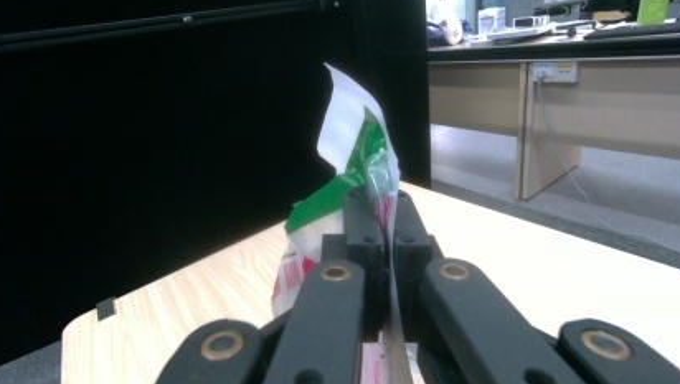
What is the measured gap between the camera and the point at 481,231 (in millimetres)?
529

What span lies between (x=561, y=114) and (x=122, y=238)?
1719mm

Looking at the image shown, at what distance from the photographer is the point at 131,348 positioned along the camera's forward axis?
425 millimetres

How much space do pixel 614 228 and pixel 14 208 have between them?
204.9 cm

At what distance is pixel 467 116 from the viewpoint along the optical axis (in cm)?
189.8

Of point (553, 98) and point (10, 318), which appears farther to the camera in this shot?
point (553, 98)

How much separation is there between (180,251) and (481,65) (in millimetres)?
1544

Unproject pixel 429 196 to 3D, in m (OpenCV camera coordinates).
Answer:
(0.163, 0.009, 0.650)

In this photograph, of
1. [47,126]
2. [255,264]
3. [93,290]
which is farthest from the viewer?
[93,290]

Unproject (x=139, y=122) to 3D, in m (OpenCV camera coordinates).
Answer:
(-0.543, -0.188, 0.965)

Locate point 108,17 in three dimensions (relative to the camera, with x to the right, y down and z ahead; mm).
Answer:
(-598, -451, 913)

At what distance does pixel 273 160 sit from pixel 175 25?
0.47m

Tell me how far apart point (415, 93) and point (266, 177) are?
67.8 centimetres

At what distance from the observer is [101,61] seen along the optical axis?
90.3cm

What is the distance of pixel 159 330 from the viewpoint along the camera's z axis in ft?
1.46

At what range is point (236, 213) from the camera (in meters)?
1.16

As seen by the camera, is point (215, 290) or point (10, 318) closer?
point (215, 290)

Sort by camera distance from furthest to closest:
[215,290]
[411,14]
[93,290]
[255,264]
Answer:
1. [411,14]
2. [93,290]
3. [255,264]
4. [215,290]

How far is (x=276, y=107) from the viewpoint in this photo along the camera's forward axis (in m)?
1.15

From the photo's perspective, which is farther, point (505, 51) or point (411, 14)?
point (411, 14)

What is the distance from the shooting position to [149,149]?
993 mm

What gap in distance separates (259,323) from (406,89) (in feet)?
3.85

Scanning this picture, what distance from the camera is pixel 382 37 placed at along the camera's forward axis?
1314mm
